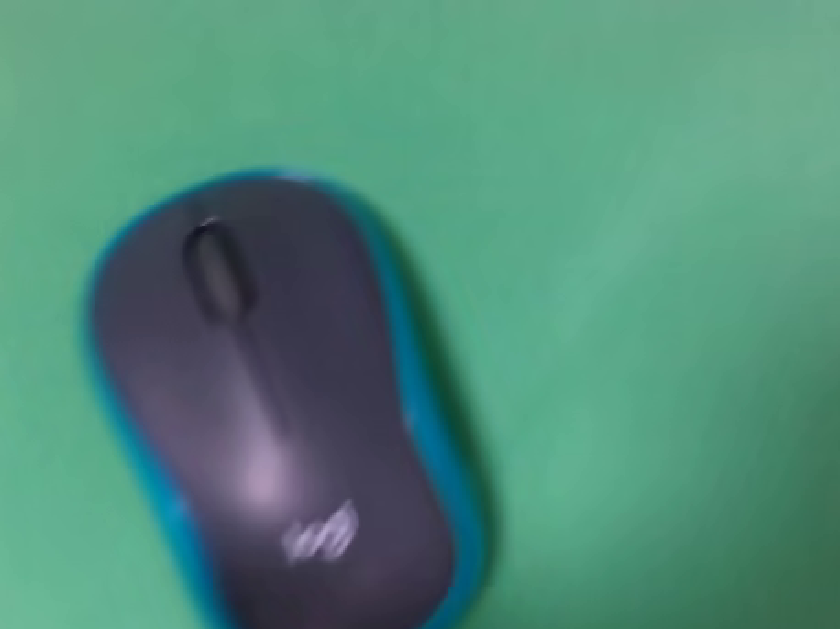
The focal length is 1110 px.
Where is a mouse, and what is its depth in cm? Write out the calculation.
Position in the image: (266, 389)
Endpoints: (141, 480), (431, 381)
Apparent span = sqrt((431 - 141)^2 + (480 - 381)^2) = 306 px
Real span ≈ 4.8 cm
Distance from the camera = focal length * real span / apparent span = 1110 * 4.8 / 306 = 17.4 cm
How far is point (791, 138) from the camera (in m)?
0.201
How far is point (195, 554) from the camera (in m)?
0.171
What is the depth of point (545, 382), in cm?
19.5
